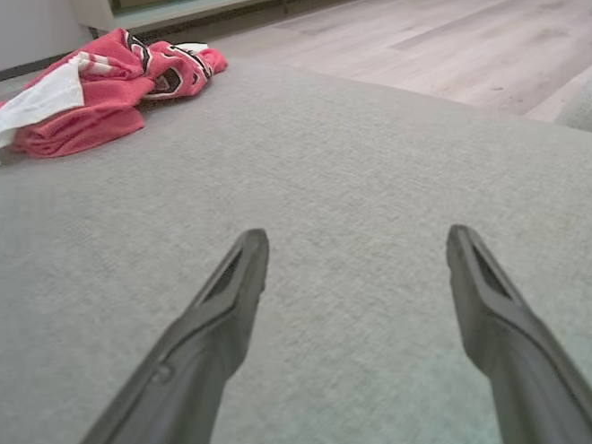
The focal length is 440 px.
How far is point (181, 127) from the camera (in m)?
0.342
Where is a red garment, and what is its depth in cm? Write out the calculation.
Position in the image: (149, 73)
Endpoints: (14, 142), (179, 49)
Apparent span = √((179 - 14)² + (142 - 49)²) = 189 px
Physical span ≈ 15.2 cm
Distance = focal length × physical span / apparent span = 440 × 15.2 / 189 = 35.4 cm
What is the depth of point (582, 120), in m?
0.464
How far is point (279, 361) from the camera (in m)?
0.160
